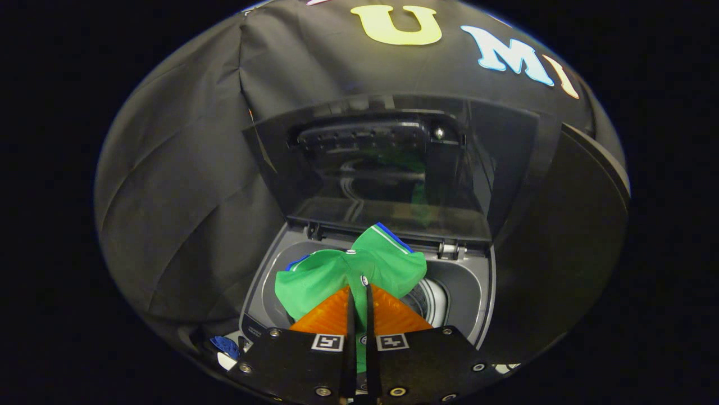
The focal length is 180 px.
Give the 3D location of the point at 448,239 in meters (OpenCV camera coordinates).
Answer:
(0.121, 0.050, 0.245)

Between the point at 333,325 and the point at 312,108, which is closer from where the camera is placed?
the point at 333,325

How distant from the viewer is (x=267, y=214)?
0.681m

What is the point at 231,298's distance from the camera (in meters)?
0.558

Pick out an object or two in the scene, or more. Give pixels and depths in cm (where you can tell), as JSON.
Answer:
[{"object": "lid", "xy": [388, 169], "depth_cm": 21.0}, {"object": "washing machine", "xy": [478, 304]}, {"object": "drum", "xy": [433, 301]}, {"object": "green garment", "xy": [359, 270]}]

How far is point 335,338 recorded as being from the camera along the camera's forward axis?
6.4 centimetres

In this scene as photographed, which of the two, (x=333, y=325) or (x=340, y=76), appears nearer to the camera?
(x=333, y=325)

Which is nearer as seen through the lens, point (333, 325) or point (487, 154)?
point (333, 325)

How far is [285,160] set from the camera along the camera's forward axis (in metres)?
0.230

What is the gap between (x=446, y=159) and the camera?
0.593 feet

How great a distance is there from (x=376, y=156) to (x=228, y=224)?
2.115 feet

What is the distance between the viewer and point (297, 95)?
0.492 metres

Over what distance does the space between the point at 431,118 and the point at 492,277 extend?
0.812ft

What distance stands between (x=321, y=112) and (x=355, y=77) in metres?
0.486

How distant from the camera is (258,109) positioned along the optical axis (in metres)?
0.485

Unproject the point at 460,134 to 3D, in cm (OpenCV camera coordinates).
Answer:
(9.8, -8.8, 15.6)

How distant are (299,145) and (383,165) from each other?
4.29 inches

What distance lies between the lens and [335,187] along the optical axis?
248 millimetres
